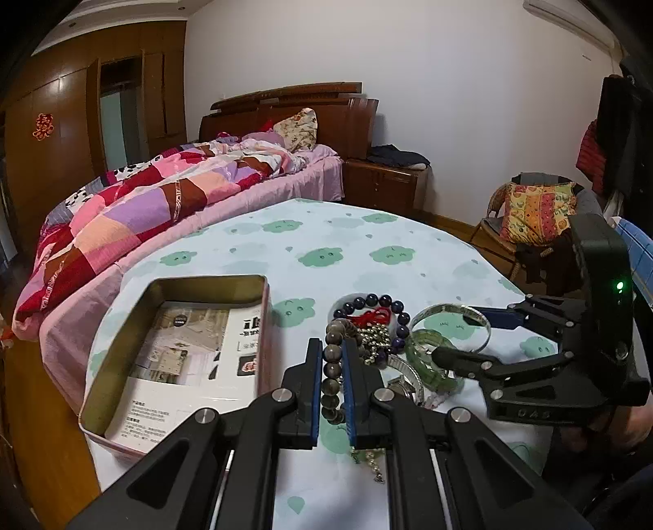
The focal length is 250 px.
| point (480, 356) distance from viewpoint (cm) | 14.0 |
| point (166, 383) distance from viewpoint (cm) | 18.3 |
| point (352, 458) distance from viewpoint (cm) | 15.0 |
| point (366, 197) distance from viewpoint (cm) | 163.0 |
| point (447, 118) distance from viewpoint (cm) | 135.9 |
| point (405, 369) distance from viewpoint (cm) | 21.2 |
